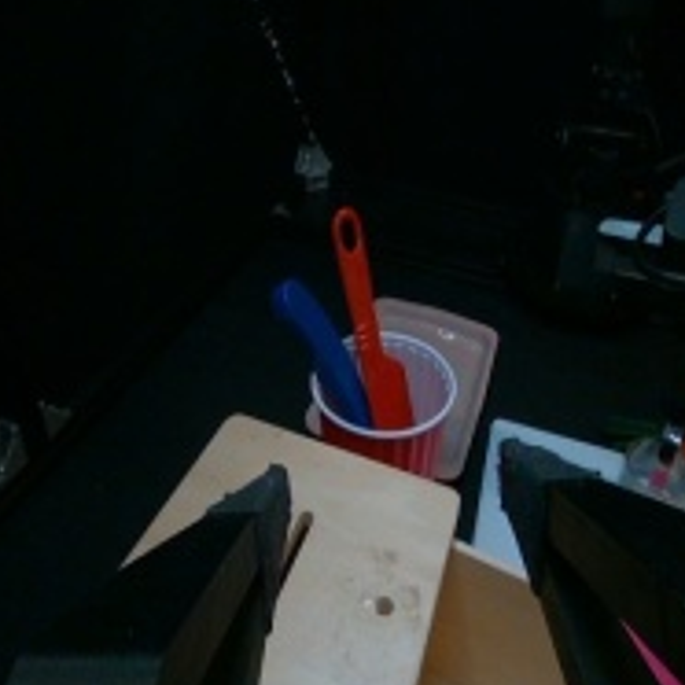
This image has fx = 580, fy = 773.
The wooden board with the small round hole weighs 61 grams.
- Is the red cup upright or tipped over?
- Upright
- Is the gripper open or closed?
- The gripper is open.
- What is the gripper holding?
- The gripper isn't holding anything.
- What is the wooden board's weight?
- The wooden board weighs 61 grams.
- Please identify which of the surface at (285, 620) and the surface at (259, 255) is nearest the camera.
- The surface at (285, 620)
